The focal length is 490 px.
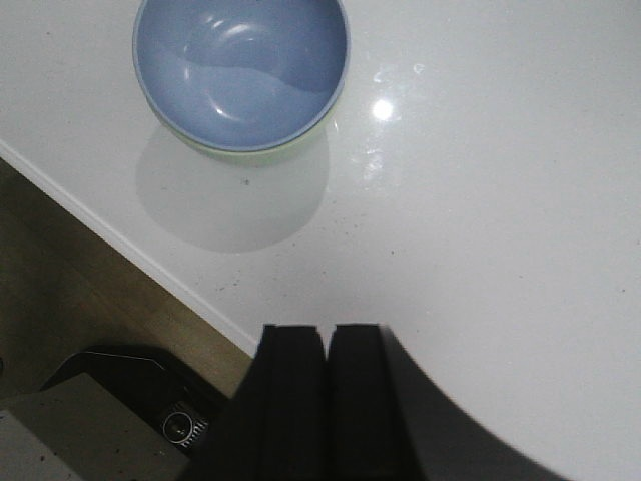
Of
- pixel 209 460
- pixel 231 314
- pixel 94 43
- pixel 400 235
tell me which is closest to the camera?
pixel 209 460

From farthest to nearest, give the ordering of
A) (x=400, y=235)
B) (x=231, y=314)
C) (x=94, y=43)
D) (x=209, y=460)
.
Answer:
(x=94, y=43) > (x=400, y=235) > (x=231, y=314) > (x=209, y=460)

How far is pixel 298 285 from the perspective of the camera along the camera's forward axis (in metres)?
0.351

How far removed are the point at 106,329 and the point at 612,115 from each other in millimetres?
979

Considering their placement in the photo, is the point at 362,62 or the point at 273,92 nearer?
the point at 273,92

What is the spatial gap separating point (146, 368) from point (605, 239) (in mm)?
901

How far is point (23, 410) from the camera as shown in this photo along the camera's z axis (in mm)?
713

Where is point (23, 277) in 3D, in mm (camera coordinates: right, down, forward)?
(-632, 104, 1072)

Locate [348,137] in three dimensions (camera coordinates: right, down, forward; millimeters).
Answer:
(25, -73, 395)

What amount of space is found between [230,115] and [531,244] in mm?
247

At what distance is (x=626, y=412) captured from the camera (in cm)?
33.3

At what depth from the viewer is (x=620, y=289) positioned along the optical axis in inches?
14.23

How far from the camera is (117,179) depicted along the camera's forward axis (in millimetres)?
373

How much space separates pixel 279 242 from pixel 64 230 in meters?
0.923

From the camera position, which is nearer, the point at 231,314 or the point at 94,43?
the point at 231,314

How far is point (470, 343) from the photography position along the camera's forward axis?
34.4 cm

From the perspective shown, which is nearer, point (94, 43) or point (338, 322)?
point (338, 322)

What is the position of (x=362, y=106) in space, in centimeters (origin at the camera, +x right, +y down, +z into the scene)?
(3.7, -10.0, 40.6)

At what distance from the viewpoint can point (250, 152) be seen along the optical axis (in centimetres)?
31.2

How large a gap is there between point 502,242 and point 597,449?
0.487ft

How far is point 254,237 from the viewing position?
0.362 meters

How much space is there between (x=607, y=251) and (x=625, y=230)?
0.077 ft

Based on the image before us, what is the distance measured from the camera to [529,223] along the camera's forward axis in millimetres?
376
